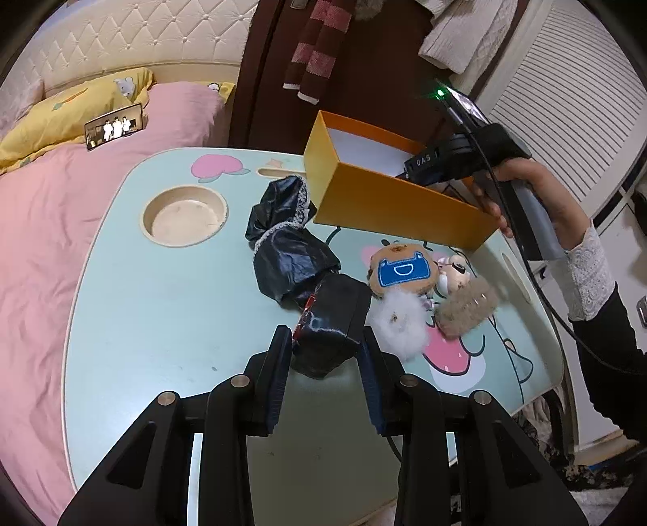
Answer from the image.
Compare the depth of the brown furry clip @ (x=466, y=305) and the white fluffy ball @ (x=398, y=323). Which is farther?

The brown furry clip is more distant.

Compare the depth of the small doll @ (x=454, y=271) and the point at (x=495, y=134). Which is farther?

The small doll @ (x=454, y=271) is more distant.

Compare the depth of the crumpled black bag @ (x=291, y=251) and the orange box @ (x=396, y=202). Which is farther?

The orange box is more distant.

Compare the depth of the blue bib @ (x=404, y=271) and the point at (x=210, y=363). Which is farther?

The blue bib @ (x=404, y=271) is more distant.

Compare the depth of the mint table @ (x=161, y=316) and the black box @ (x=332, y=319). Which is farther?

The mint table is more distant.

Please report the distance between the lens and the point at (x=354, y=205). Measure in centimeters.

Depth: 21.4 cm.

